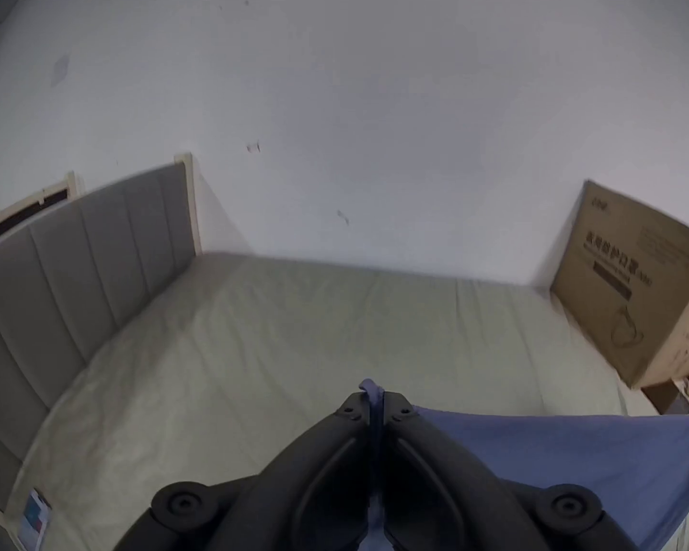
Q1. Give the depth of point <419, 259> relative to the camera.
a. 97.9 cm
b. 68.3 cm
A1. a.

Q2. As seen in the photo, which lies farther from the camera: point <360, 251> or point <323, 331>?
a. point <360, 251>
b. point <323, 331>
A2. a.

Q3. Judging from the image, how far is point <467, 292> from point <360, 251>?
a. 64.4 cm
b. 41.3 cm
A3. b.

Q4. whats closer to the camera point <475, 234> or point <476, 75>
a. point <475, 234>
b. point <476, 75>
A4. b.

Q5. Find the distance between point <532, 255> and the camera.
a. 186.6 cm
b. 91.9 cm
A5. b.

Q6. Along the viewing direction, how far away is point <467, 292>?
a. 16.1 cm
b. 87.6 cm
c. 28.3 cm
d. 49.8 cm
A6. b.

